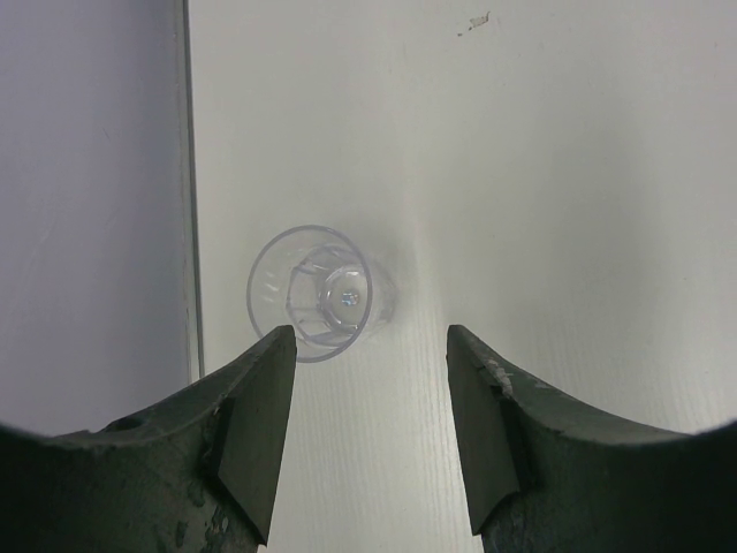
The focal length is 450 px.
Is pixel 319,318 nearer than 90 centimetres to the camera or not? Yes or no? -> Yes
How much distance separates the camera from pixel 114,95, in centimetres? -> It's 41 centimetres away.
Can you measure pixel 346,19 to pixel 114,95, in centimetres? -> About 22 centimetres.
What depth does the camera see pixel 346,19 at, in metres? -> It's 0.38 metres away.
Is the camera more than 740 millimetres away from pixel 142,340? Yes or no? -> No
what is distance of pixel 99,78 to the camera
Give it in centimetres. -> The depth is 39 centimetres.
